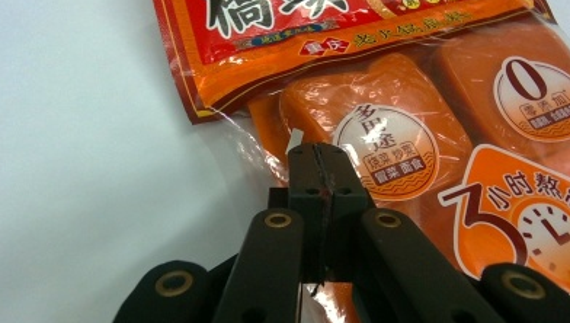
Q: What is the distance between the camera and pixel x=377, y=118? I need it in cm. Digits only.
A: 9.8
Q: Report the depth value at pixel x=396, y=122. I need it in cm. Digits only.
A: 9.8
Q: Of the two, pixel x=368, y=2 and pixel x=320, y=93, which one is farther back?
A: pixel x=368, y=2
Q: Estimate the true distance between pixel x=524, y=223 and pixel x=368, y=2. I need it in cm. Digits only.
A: 10.1
